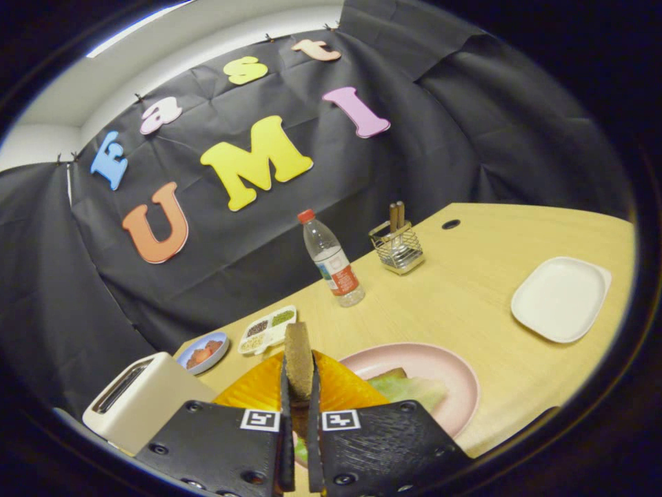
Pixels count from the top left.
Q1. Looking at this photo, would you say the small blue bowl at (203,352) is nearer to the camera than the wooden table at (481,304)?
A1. Nope.

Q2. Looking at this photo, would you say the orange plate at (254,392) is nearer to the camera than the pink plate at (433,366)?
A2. Yep.

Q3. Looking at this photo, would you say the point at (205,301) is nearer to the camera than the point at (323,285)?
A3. Nope.

